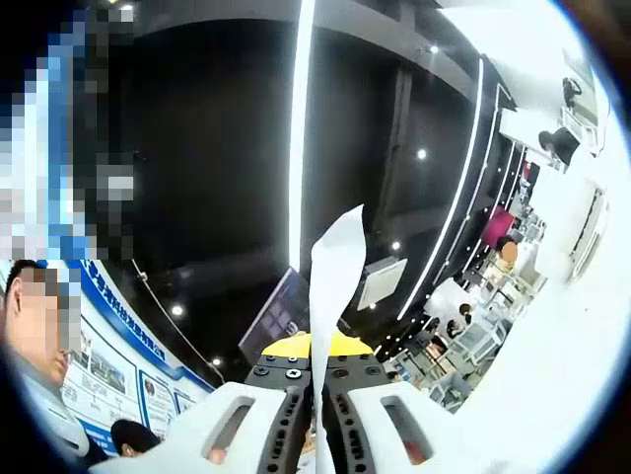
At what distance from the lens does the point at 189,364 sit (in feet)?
8.372

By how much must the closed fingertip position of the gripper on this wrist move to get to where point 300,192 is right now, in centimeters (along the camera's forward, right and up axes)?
(164.3, -14.8, 47.1)

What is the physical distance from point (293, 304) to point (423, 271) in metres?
4.231

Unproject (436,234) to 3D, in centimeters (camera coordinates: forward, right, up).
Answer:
(376.8, 246.7, 11.3)

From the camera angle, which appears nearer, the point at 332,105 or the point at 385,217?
the point at 332,105

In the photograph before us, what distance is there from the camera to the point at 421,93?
2.011m

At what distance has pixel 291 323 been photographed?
0.813 meters

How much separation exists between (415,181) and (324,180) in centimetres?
152.3

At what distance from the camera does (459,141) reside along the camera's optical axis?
9.040 ft

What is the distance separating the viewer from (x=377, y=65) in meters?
1.636

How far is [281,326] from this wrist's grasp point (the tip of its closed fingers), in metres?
0.794

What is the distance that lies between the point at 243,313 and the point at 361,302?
1.959 metres

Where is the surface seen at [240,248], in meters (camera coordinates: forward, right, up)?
(2.168, -0.828, -0.091)

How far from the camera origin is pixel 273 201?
6.781ft

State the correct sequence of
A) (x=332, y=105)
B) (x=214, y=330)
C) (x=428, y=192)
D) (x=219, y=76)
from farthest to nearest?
(x=428, y=192) > (x=214, y=330) > (x=332, y=105) > (x=219, y=76)

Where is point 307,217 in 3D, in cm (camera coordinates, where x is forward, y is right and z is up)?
(239.7, -10.2, 25.7)

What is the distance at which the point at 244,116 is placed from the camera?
148.9 centimetres

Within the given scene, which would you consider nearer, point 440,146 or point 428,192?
point 440,146

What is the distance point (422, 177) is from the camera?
2.817 m

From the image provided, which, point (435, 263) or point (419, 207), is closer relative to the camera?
point (419, 207)

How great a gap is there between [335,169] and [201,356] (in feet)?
11.833

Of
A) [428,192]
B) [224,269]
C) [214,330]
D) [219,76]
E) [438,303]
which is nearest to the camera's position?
[219,76]

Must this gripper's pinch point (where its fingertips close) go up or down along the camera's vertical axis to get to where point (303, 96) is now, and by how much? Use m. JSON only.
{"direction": "up", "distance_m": 1.139}

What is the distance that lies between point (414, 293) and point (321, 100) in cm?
450.3

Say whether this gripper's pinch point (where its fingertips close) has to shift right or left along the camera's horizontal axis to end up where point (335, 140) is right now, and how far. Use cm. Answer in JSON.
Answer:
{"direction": "right", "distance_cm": 19.8}

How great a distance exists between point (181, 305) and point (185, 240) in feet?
3.218

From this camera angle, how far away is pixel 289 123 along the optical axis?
141.4cm
